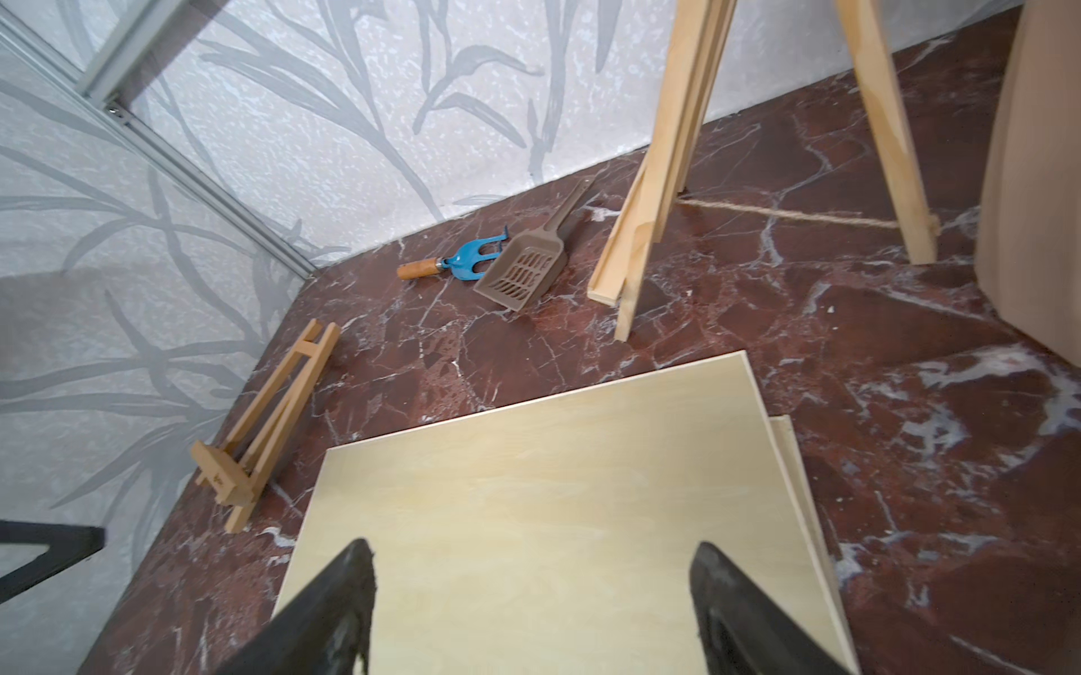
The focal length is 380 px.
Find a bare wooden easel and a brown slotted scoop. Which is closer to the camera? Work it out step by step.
Bare wooden easel: at (692, 29), depth ~ 18.4 cm
Brown slotted scoop: at (531, 261), depth ~ 47.3 cm
Depths: 18.4 < 47.3
Closer to the camera: bare wooden easel
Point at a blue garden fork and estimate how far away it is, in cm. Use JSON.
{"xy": [463, 261], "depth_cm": 53.8}
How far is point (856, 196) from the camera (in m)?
0.32
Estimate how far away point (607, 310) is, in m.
0.38
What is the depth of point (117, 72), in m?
0.54
